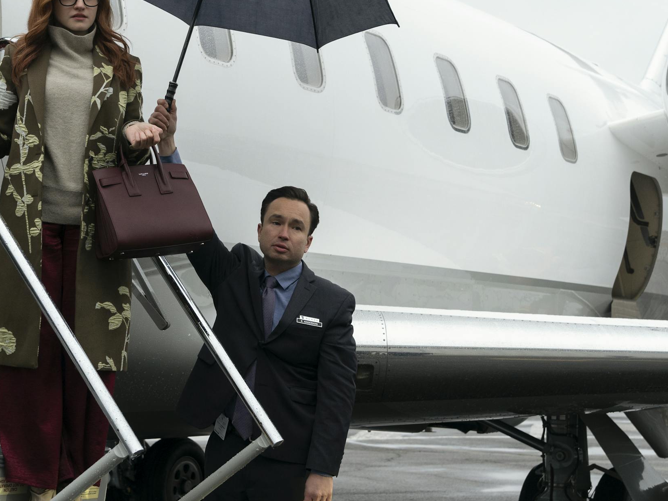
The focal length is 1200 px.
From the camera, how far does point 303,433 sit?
13.0 feet

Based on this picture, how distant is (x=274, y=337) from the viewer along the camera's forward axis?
4004mm

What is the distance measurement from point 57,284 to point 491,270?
3.96m

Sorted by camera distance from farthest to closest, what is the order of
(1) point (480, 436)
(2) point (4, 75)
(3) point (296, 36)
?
1. (1) point (480, 436)
2. (3) point (296, 36)
3. (2) point (4, 75)

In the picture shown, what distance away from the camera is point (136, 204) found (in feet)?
11.1

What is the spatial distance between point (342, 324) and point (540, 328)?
1841mm

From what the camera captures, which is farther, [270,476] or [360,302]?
[360,302]

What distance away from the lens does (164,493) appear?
8.83 meters

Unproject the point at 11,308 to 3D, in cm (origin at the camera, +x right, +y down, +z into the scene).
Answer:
(-91, 16, 335)

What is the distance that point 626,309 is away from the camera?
8.75 m

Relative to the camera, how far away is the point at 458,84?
23.2 feet

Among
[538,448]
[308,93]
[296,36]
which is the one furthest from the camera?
[538,448]

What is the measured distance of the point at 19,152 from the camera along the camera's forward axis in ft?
11.2

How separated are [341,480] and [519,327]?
9.32 m

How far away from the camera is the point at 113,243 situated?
3.30m

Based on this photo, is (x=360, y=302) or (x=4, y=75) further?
(x=360, y=302)

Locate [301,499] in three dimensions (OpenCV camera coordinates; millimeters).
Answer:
(-106, 815, 3929)

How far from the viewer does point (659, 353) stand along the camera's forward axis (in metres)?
5.98

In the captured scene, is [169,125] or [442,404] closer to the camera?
[169,125]

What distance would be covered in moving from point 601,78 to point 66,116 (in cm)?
670

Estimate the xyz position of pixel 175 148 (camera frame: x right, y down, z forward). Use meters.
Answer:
(-0.53, -0.34, 3.99)

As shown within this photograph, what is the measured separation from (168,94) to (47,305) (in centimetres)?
105

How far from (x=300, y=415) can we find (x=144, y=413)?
1306 mm
